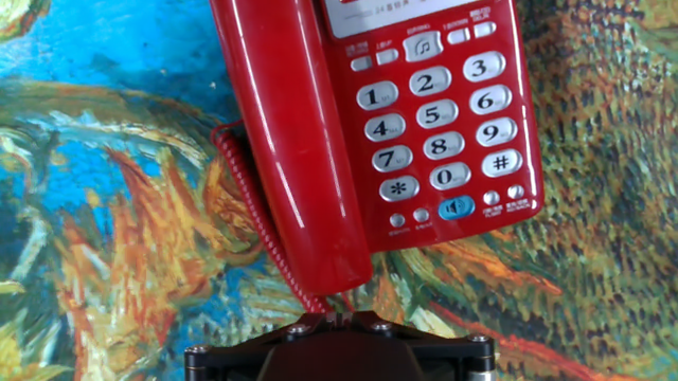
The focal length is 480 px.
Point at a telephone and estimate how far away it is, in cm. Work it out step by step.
Location: (445, 116)
Opposite edges: (253, 151), (528, 83)
Span in pixels = √((528 - 253)² + (151 - 83)²) = 283 px
Actual span ≈ 15.9 cm
Depth = focal length × actual span / span in pixels = 480 × 15.9 / 283 = 27.0 cm
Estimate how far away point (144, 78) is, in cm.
32.2
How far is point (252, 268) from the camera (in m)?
0.321
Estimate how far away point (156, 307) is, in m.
0.325
